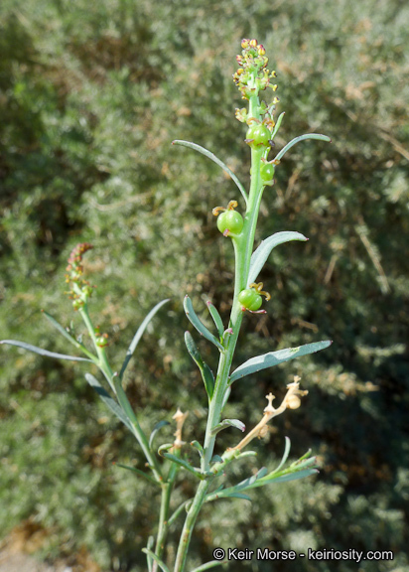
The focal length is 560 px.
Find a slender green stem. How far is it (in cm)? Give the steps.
Pixel: (165, 509)
Opposite edges: (155, 571), (176, 449)
Size in pixels = √((176 − 155)² + (571 − 449)²) = 124 px
Actual size ≈ 2.3 cm
Depth = focal length × actual size ÷ size in pixels = 560 × 2.3 ÷ 124 = 10.4 cm
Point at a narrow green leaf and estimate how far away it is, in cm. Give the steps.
Pixel: (276, 358)
Opposite edges: (230, 375), (332, 342)
Size in pixels = √((332 − 230)² + (375 − 342)²) = 107 px
Actual size ≈ 1.6 cm
Depth = focal length × actual size ÷ size in pixels = 560 × 1.6 ÷ 107 = 8.4 cm
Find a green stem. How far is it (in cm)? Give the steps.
Pixel: (230, 346)
Opposite edges: (183, 568), (258, 99)
Size in pixels = √((258 − 183)² + (568 − 99)²) = 475 px
Actual size ≈ 7.1 cm
Depth = focal length × actual size ÷ size in pixels = 560 × 7.1 ÷ 475 = 8.4 cm
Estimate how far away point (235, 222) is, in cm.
8.0
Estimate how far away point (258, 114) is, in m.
0.08
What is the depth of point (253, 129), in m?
0.08
